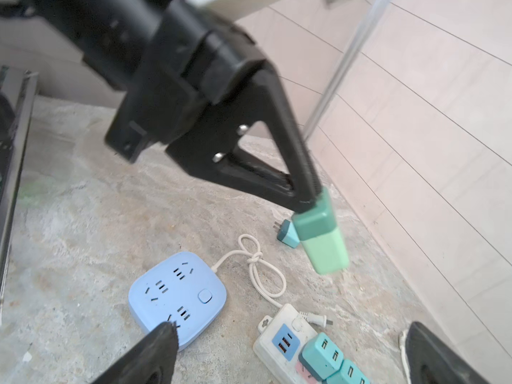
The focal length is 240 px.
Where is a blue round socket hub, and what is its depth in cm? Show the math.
Pixel: (176, 296)
Opposite edges: (148, 271), (205, 328)
Apparent size = sqrt((205 - 148)**2 + (328 - 271)**2) = 81 px
True size ~ 10.0 cm
Depth = focal length * true size / apparent size = 240 * 10.0 / 81 = 29.6 cm
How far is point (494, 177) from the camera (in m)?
0.512
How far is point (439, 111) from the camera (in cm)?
59.5
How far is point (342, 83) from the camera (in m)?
0.820
